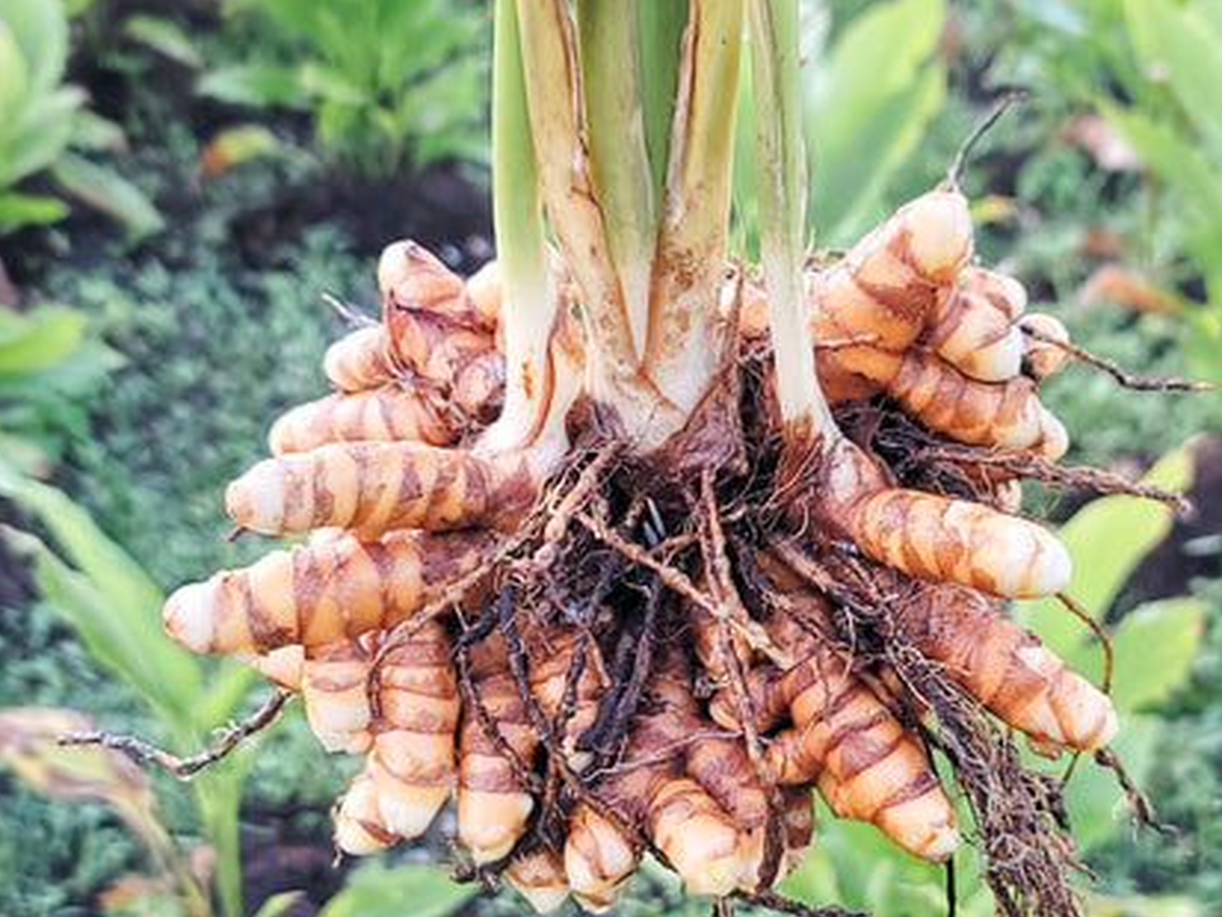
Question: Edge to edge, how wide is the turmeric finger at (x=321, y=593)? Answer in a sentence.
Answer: That'd be about 0.020 m.

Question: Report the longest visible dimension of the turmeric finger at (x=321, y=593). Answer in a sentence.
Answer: That's around 0.070 m.

